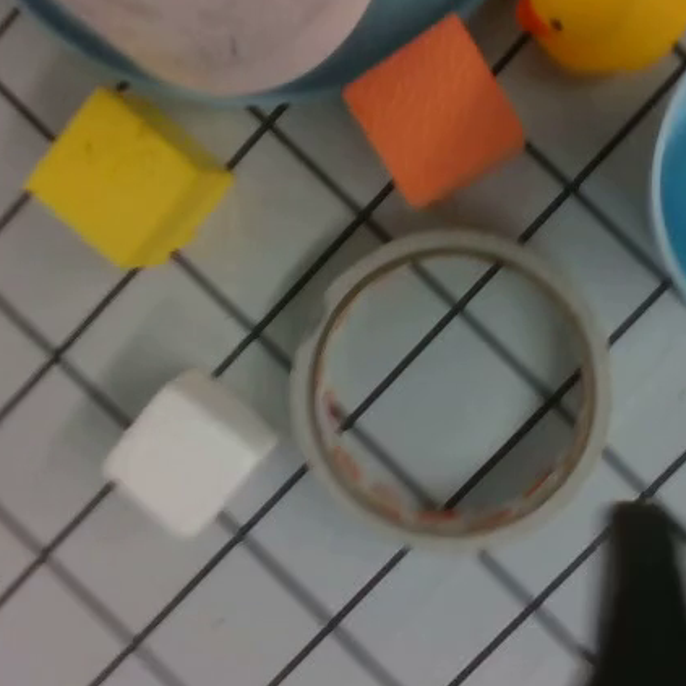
the orange block near (432,109) z-depth: 27.1 cm.
the white block near (197,441) breadth: 3.6 cm.
the orange block near (432,109) width across: 3.8 cm.
the white block near (197,441) camera distance: 28.6 cm.
